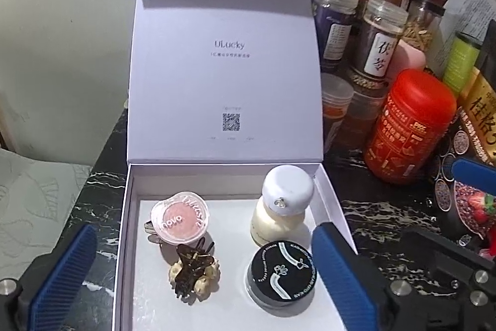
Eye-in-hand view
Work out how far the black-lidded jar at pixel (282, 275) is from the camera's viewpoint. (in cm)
About 26.3 centimetres.
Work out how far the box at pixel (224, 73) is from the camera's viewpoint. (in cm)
About 34.0 centimetres.
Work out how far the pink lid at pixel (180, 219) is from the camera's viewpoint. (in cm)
About 28.5 centimetres.
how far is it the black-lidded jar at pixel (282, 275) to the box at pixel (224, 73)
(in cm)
About 22.4 centimetres, straight-line.
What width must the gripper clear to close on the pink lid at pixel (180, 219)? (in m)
Approximately 0.056 metres.
